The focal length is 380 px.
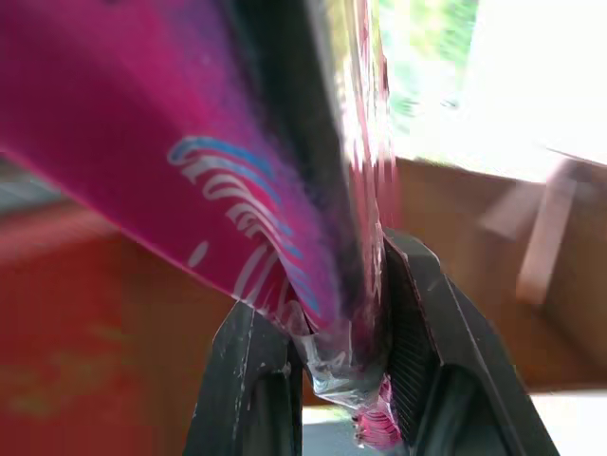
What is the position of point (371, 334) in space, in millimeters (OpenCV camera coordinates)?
(12, 18, 64)

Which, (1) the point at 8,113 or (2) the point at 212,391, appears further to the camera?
(2) the point at 212,391

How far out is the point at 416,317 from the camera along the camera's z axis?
66 mm

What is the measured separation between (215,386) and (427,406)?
3.6 centimetres

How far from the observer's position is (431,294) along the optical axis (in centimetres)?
6.8

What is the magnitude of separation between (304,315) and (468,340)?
27 mm

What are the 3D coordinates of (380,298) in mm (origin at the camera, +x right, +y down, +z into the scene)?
(13, 12, 66)

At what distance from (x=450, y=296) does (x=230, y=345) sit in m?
0.040

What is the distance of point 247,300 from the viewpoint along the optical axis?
59 millimetres

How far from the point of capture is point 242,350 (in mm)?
65

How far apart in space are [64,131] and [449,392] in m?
0.066

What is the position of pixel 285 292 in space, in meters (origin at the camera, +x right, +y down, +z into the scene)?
(-0.003, 0.010, 0.060)

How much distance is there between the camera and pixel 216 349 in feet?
0.214

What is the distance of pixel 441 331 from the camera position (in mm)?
63

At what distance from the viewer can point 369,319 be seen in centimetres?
6.2

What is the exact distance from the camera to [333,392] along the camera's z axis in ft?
0.236

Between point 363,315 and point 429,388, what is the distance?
17 millimetres

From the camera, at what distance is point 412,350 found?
0.217 feet
